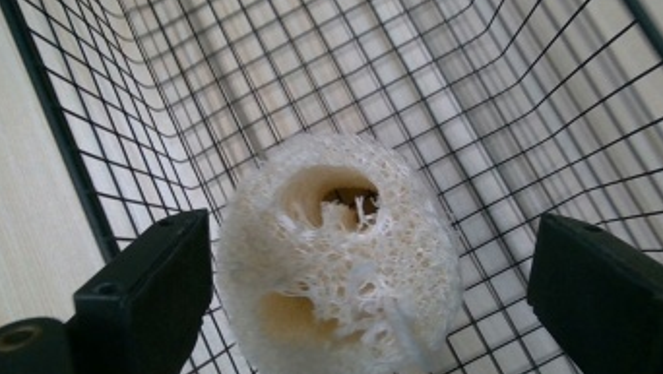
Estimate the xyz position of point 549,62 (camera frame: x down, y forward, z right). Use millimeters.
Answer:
(-53, 182, 94)

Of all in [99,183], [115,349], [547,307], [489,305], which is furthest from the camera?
[99,183]

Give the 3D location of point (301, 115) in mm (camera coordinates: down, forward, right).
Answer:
(-32, 188, -13)

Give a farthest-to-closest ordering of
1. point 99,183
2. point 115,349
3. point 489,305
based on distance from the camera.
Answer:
point 99,183 → point 489,305 → point 115,349

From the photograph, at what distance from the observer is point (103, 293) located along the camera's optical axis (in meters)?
0.062

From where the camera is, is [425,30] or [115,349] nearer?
[115,349]

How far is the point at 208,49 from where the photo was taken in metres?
0.197

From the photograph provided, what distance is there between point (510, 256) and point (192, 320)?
5.29 inches

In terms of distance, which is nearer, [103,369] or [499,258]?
[103,369]

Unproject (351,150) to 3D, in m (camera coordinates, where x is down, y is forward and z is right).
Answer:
(-0.009, 0.101, 0.005)

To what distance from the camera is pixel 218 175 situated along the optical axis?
0.188 m

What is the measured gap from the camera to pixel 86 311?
61 mm

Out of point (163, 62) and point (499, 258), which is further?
point (163, 62)

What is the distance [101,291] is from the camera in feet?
0.208

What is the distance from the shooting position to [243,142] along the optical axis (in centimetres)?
18.9

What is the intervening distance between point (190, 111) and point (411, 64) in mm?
102

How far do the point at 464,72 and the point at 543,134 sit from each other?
43mm

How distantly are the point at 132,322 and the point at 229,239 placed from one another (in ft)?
0.117

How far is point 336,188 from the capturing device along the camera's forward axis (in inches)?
4.17

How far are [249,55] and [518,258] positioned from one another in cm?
14.7

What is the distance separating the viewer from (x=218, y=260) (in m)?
0.092

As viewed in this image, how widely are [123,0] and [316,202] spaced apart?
167 millimetres

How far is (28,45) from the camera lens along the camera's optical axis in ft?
0.373
